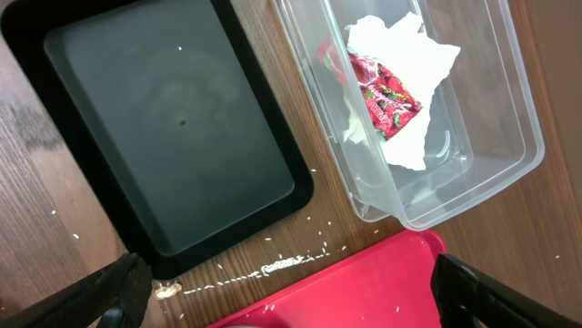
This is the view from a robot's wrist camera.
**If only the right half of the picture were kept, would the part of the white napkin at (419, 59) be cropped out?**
no

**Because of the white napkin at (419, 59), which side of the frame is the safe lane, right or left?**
left

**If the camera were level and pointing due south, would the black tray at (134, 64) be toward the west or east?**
east

